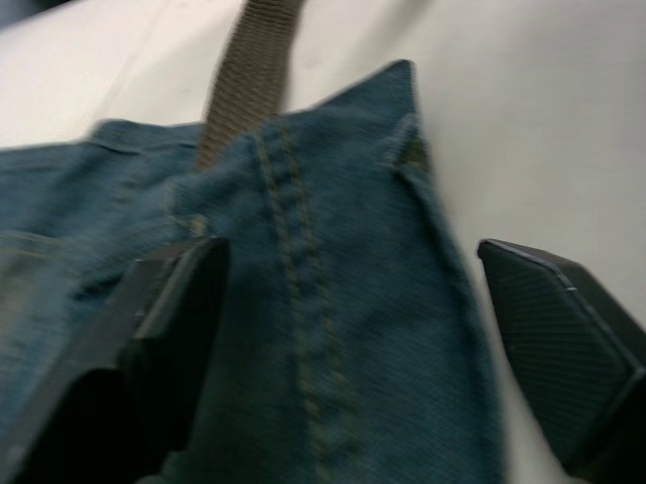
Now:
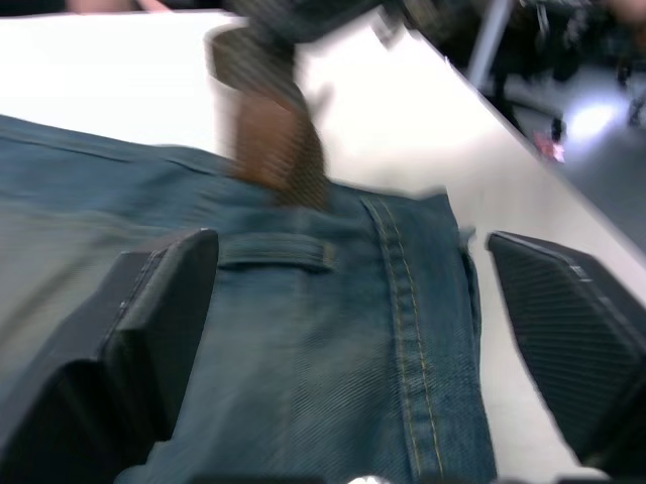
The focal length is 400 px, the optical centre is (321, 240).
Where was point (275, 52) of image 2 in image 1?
out of view
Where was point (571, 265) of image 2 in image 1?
on the gripper
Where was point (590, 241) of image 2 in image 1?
out of view
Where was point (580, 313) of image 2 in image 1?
on the gripper
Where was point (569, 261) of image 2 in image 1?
on the gripper
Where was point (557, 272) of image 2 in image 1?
on the gripper
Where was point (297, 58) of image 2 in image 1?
out of view
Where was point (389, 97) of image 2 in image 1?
out of view
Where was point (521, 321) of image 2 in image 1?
on the gripper
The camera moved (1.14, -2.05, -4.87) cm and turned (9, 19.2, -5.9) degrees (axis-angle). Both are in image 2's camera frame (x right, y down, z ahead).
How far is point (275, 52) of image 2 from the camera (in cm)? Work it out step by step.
In image 1: out of view, so can't triangulate
Depth by eye ≈ 16.9 cm
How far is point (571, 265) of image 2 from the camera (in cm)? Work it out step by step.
In image 1: it moves with the camera, so can't triangulate
Depth by eye ≈ 7.4 cm
